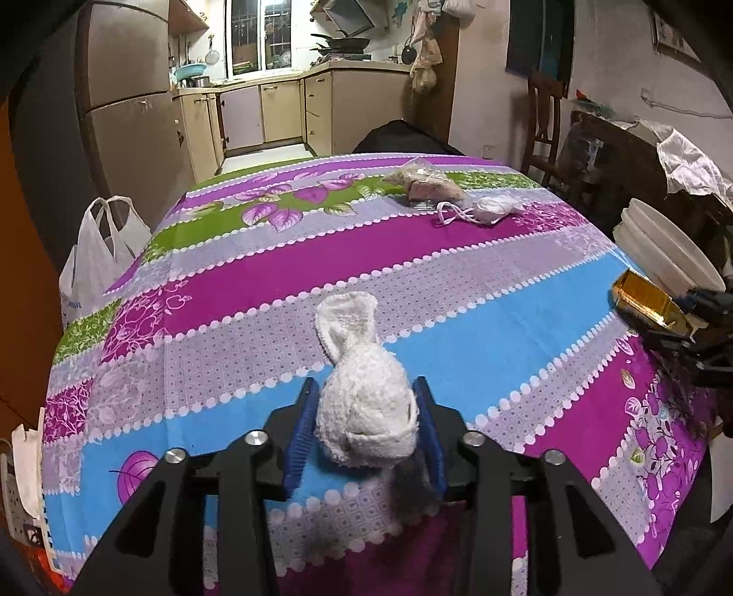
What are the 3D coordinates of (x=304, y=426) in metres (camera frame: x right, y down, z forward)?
(-0.021, 0.039, 0.089)

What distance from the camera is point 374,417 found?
8.5cm

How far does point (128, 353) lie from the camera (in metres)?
0.141

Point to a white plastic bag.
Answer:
[99,257]

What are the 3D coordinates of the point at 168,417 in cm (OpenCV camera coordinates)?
(-10.6, 5.7, 11.7)

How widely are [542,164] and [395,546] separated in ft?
5.371

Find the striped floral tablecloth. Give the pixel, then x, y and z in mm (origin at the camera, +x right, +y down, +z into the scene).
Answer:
(284, 257), at (-63, -42, 209)

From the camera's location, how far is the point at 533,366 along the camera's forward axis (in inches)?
5.66

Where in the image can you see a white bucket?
(664,248)

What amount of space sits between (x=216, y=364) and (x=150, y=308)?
3.64 inches

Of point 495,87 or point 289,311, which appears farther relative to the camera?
point 495,87

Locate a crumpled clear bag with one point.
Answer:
[426,184]

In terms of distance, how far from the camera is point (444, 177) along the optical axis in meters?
0.264

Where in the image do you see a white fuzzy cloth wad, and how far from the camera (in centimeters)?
(367, 408), 8.6 centimeters

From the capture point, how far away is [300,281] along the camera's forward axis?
19.0 cm

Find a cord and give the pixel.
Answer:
[486,211]

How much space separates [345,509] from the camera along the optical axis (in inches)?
3.76

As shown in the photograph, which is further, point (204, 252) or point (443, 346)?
point (204, 252)

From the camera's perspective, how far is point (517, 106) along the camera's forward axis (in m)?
1.188

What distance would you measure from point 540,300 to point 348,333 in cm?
14.6

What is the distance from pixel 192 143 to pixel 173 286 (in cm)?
161.2

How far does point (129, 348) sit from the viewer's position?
0.475 feet

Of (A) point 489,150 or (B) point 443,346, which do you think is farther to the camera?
(A) point 489,150
